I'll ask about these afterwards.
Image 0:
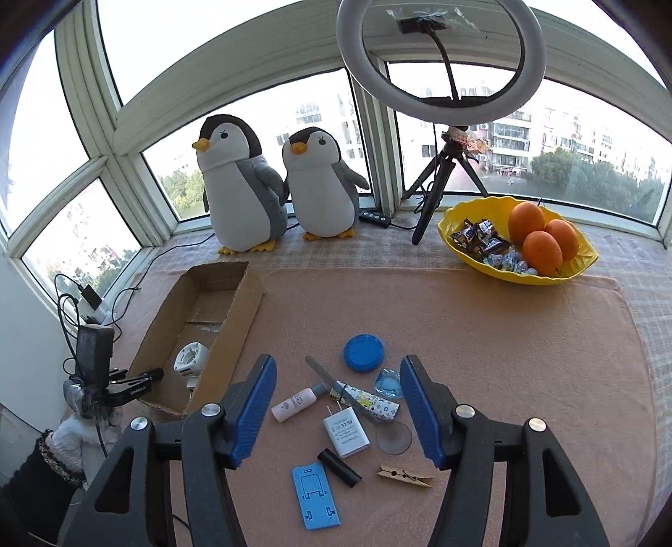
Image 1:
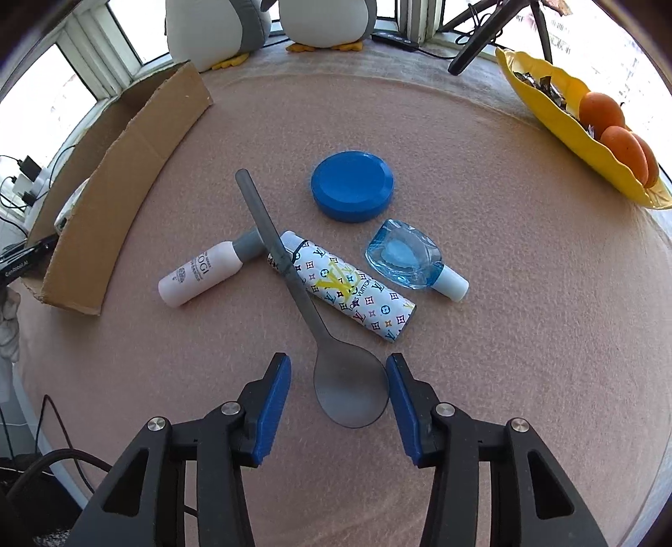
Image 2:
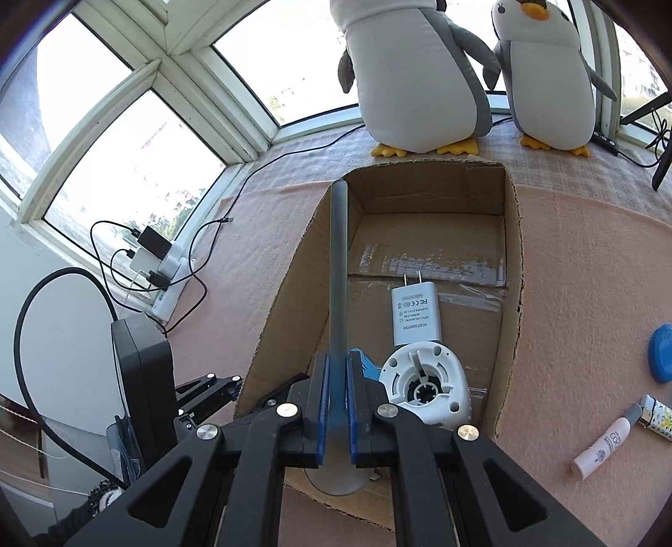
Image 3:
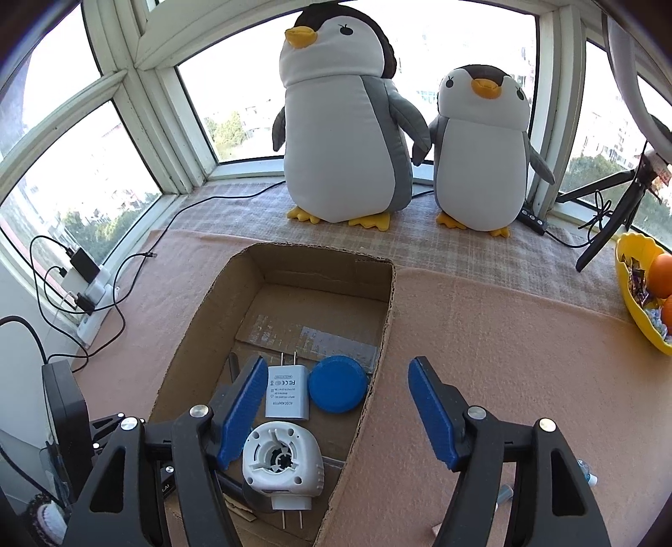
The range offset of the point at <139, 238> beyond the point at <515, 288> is 8 inches.
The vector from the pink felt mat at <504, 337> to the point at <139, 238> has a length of 27 inches.
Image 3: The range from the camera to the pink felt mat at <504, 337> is 9 inches.
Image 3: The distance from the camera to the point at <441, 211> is 13 inches.
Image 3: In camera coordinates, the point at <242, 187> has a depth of 19 inches.
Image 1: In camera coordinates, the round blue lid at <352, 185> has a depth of 6 inches.
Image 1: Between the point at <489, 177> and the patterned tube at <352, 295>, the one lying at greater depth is the point at <489, 177>.
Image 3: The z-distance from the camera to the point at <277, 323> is 11 inches.
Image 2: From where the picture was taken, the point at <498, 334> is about 7 inches away.
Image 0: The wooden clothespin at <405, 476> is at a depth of 8 inches.
